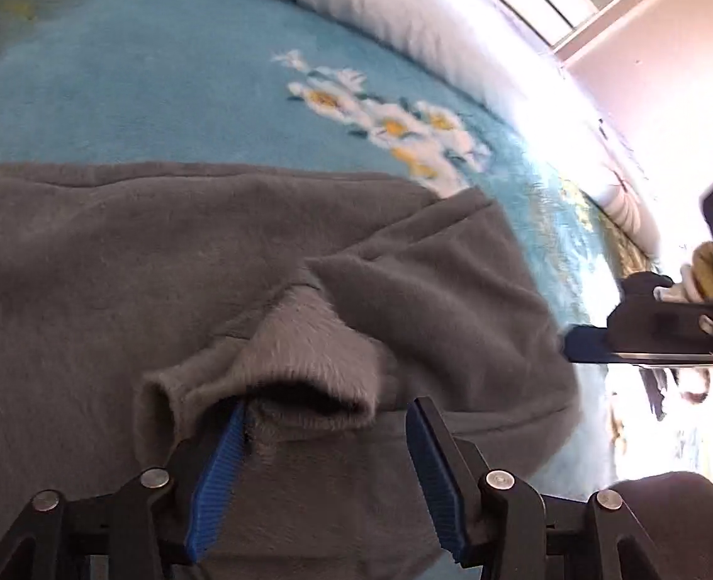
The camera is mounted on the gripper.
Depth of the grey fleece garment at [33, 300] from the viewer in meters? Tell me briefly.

Somewhere near 0.112 meters.

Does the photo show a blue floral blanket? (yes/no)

yes

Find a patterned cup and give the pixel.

I don't see any patterned cup in this image.

